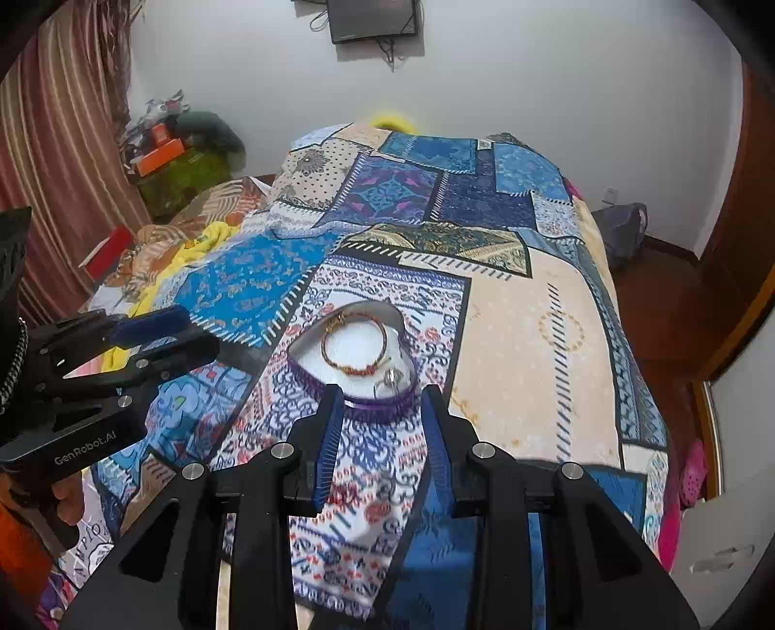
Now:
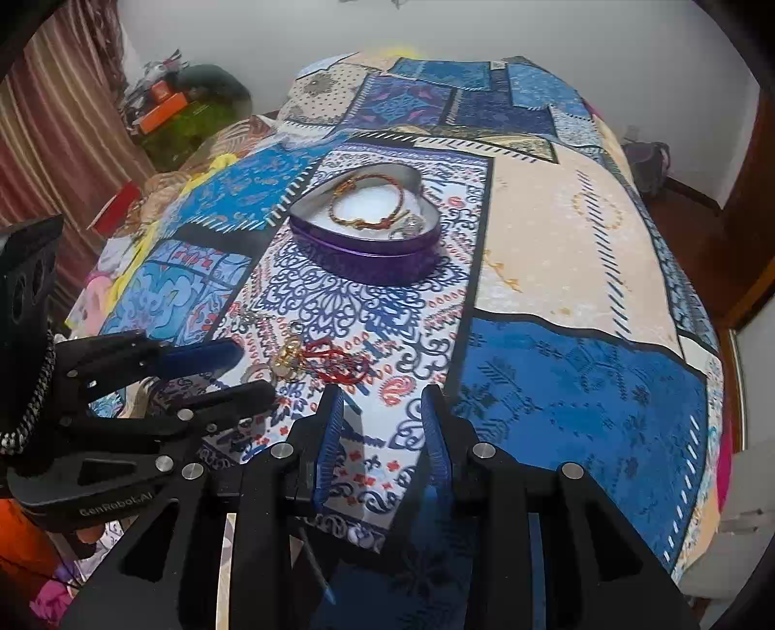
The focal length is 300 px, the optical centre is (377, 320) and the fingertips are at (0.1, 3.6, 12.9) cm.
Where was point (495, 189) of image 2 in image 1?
[468, 319]
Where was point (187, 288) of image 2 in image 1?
[194, 396]
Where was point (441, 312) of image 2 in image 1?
[412, 451]
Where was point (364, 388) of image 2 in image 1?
[352, 509]
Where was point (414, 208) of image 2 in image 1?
[395, 354]
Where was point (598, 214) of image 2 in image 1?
[562, 335]
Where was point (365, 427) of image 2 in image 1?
[353, 537]
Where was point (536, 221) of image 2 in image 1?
[502, 352]
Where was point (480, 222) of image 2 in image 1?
[452, 358]
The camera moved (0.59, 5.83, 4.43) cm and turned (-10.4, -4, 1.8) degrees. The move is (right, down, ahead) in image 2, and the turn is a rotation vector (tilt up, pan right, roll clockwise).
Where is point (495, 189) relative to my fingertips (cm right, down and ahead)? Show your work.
Match in image 1: (468, 319)
Lens distortion: too large to triangulate
Depth ≈ 23.0 cm
Right of the camera ≈ 10.3 cm
Down from the camera ≈ -11.4 cm
Offset = (right, down, depth) - fingertips = (10.3, -11.4, 23.0) - (0.1, 3.6, 12.9) = (10.2, -15.0, 10.1) cm
Would the fingertips close on that exact spot? no
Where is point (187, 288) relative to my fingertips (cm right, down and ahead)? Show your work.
Match in image 1: (194, 396)
Lens distortion: too large to triangulate
Depth ≈ 21.3 cm
Right of the camera ≈ -15.9 cm
Down from the camera ≈ -2.7 cm
Offset = (right, down, depth) - fingertips = (-15.9, -2.7, 21.3) - (0.1, 3.6, 12.9) = (-16.0, -6.3, 8.4) cm
Would the fingertips close on that exact spot? no
